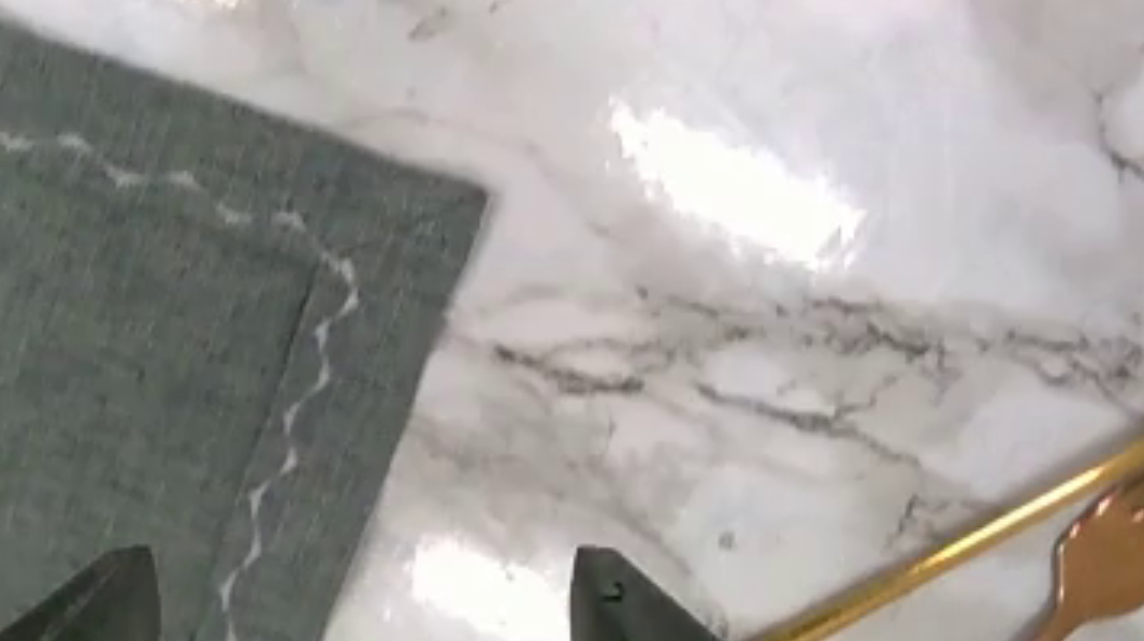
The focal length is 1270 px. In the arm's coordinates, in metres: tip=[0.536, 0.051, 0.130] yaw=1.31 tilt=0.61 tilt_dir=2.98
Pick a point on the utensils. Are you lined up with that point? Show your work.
Utensils: at (1132, 494)
Spot straight below the gripper: (418, 366)
Error right in the picture ≈ 0.143 m
Error up in the picture ≈ -0.025 m
Picture right, in the arm's axes = (cos(yaw), sin(yaw)) = (cos(1.31), sin(1.31)) = (0.258, 0.966)
Picture up, in the arm's axes = (-sin(yaw), cos(yaw)) = (-0.966, 0.258)
Move = error right * picture right + error up * picture up = 0.143 * (0.258, 0.966) + (-0.025) * (-0.966, 0.258) = (0.061, 0.132) m
New position = tip + move = (0.536, 0.051) + (0.061, 0.132) = (0.597, 0.183) m
Length of the move = sqrt(0.061^2 + 0.132^2) = 0.145 m
Lined up (within 0.02 m)? 0.145 >= 0.02, so no
